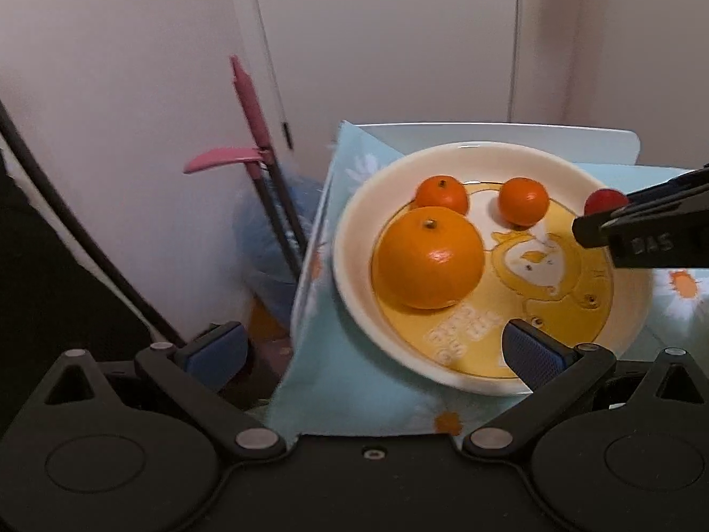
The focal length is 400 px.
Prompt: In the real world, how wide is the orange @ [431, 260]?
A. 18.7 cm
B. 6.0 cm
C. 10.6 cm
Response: B.

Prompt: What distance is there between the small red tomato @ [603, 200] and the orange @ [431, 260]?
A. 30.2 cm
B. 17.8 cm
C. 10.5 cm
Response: C.

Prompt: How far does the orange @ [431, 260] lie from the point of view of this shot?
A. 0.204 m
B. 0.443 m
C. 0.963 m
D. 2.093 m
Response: A.

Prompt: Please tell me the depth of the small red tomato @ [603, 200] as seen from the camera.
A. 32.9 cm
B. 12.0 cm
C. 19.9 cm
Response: C.

